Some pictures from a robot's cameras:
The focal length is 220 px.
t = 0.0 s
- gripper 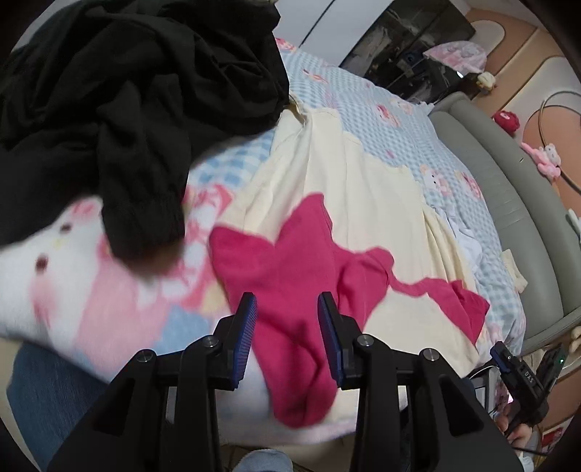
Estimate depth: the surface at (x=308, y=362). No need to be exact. 143 millimeters
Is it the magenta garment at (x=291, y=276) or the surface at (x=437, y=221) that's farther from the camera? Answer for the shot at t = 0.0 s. The surface at (x=437, y=221)
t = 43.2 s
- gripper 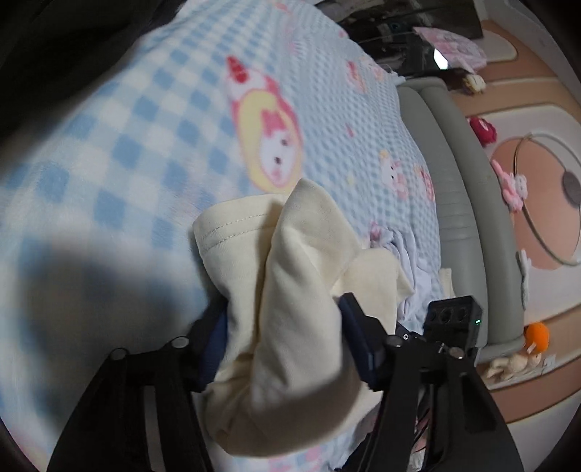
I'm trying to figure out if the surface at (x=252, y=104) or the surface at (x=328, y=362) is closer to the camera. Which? The surface at (x=328, y=362)
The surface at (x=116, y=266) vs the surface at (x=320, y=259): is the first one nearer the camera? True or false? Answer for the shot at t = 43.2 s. True
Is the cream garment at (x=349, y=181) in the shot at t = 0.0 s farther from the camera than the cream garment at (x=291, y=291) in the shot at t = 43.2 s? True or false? True
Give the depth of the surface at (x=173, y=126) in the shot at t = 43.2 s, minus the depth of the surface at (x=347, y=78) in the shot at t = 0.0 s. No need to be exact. -758 millimeters
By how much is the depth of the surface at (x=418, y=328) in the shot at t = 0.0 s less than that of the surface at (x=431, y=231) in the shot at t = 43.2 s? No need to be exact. 413 millimeters
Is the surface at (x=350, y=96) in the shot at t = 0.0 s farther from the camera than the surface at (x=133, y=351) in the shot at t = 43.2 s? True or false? True
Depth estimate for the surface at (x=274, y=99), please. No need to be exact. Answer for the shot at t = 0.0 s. 290 millimeters
